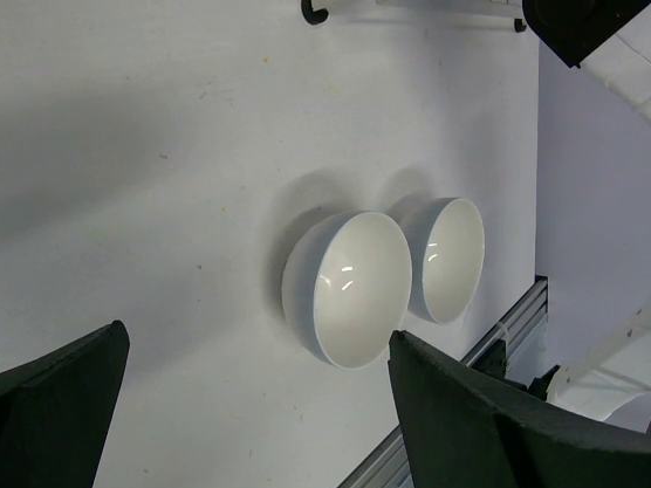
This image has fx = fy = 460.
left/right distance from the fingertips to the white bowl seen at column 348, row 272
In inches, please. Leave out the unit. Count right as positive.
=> +2.7
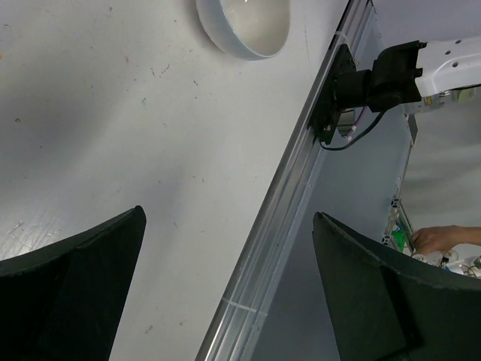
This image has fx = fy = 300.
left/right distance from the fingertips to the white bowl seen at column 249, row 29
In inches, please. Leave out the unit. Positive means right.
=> +0.6
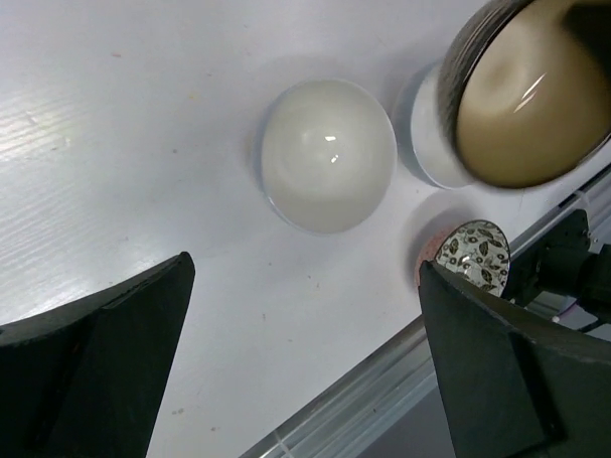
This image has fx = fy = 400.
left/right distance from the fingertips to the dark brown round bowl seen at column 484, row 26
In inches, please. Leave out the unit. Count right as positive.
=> +3.1
